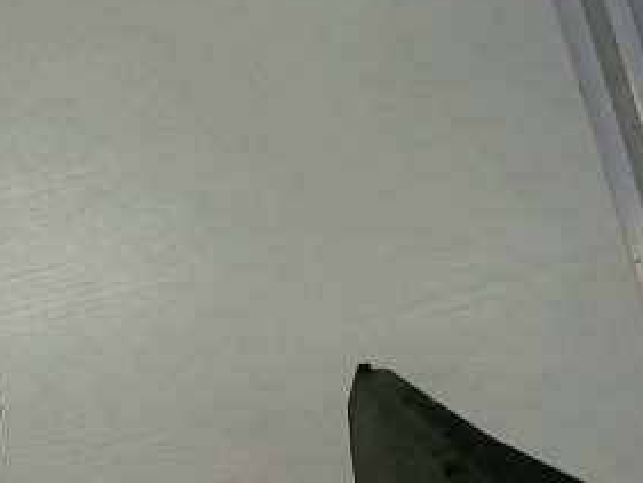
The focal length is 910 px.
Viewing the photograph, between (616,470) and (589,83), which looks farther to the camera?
(589,83)

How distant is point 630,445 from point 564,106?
14.5 cm

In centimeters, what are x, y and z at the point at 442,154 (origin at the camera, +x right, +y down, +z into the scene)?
(5.2, -3.8, 41.5)

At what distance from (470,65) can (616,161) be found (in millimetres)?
74

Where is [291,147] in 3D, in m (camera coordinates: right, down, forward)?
(-0.015, -0.043, 0.422)

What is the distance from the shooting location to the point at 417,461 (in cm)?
11.0

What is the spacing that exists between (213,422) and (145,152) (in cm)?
13.2

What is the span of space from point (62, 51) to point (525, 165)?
227mm

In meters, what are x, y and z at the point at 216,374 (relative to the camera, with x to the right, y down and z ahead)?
(-0.049, 0.061, 0.413)

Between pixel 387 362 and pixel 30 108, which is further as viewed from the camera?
pixel 30 108

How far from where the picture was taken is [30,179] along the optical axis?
0.435m

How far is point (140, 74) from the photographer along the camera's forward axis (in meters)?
0.435

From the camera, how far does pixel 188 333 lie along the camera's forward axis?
41.7 centimetres

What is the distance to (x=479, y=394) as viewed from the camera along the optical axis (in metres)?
0.400

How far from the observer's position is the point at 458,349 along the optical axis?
40.4 centimetres

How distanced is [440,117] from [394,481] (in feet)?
1.015

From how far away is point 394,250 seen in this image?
412mm

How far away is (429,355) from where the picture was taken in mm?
404

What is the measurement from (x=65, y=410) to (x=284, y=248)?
13.1 centimetres

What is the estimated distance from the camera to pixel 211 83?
430 mm
